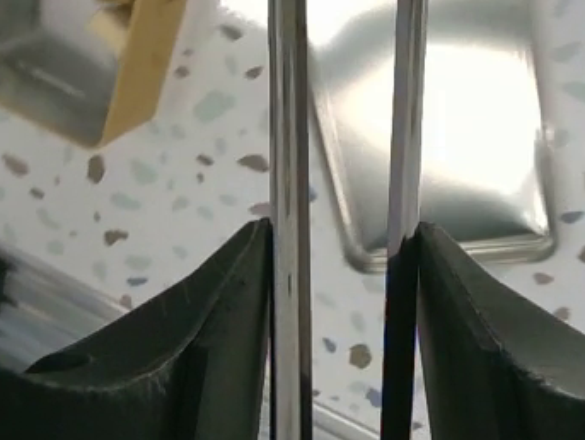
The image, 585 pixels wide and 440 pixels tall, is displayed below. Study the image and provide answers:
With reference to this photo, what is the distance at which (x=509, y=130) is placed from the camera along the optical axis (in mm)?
333

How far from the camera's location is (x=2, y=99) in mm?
375

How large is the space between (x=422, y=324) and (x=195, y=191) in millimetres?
299

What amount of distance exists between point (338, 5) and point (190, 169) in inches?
5.38

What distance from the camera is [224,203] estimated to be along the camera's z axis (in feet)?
1.347

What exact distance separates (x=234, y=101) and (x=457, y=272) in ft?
0.938

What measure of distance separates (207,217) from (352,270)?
9.5 centimetres

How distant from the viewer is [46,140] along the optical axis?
17.12 inches

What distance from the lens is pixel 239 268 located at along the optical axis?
0.370ft

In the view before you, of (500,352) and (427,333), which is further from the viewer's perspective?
(427,333)

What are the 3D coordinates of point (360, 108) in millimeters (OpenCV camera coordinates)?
(37, -60, 355)

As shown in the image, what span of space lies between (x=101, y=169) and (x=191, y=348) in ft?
1.208

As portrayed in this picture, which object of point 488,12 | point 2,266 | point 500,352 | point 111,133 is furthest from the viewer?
point 2,266

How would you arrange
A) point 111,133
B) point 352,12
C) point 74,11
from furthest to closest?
point 74,11 → point 111,133 → point 352,12

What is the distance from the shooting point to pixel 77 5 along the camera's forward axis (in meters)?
0.384

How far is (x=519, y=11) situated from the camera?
1.004ft

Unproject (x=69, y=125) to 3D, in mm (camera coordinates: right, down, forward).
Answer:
(-121, -52, 373)

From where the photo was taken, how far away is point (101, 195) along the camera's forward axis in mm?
439

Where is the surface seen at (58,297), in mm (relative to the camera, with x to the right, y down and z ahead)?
(-162, 53, 488)

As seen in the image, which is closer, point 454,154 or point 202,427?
point 202,427

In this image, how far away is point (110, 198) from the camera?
43.8 centimetres

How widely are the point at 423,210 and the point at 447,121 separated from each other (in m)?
0.053

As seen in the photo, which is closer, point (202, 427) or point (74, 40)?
point (202, 427)
